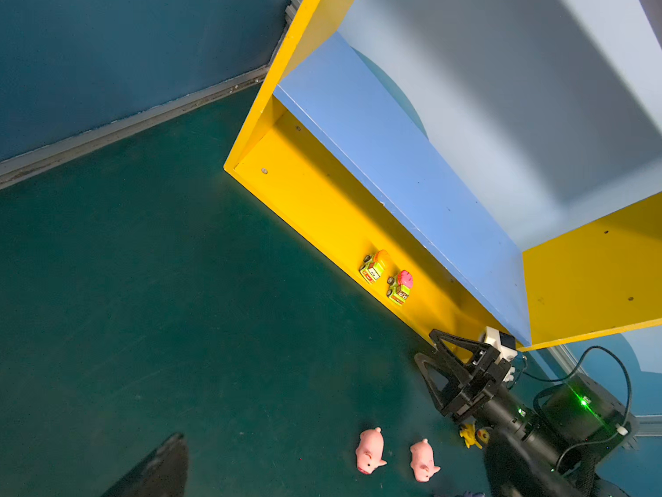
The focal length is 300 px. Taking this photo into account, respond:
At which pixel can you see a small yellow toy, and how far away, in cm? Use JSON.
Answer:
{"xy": [470, 435], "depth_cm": 46.4}

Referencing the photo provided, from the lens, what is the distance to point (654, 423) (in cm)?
72.3

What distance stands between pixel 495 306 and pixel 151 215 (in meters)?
0.447

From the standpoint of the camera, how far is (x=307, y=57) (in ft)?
1.170

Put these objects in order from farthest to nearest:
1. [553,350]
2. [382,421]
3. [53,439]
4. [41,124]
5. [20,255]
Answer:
1. [553,350]
2. [382,421]
3. [41,124]
4. [20,255]
5. [53,439]

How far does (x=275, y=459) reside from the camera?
298 mm

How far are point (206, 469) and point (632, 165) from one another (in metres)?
0.713

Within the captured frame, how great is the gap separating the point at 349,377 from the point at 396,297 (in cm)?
14.2

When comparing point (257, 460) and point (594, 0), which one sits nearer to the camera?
point (257, 460)

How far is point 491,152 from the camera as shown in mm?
558

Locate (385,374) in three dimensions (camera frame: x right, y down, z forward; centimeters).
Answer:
(8.1, 17.6, 42.7)

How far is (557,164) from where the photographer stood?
521mm

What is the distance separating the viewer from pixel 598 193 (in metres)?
0.519

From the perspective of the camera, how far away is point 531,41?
45.7 centimetres

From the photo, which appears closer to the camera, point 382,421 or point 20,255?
point 20,255

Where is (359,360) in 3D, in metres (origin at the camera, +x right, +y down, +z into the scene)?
(0.041, 0.149, 0.409)

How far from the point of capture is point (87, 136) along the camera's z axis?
1.102 feet

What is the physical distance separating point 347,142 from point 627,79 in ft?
1.410
